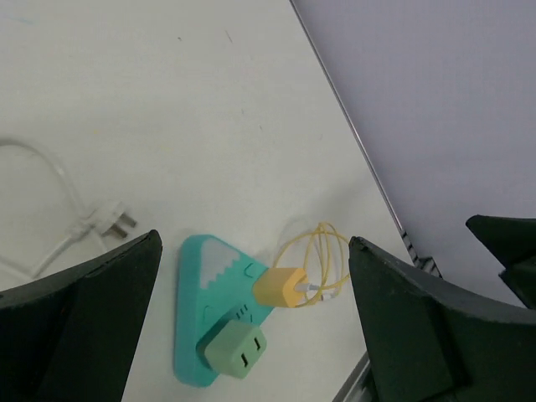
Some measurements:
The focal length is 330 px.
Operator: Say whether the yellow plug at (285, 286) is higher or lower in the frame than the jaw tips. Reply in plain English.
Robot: In the frame, the yellow plug at (285, 286) appears lower than the jaw tips.
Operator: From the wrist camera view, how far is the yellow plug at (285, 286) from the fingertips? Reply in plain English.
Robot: That's about 183 millimeters.
